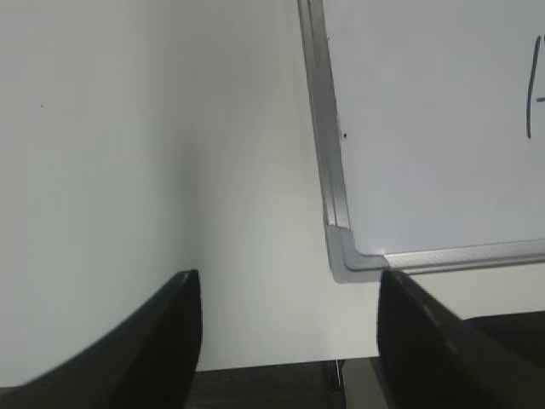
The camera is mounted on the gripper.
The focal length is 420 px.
The camera sees the spot at pixel [92, 115] at a depth of 36 cm.
The spot at pixel [483, 210] has a depth from the camera of 33 cm.
The camera is separated from the spot at pixel [28, 78] by 36 cm.
The distance from the camera to the spot at pixel [291, 37] is 34 cm.
The distance from the camera to the spot at pixel [54, 261] comes out to 36 cm.
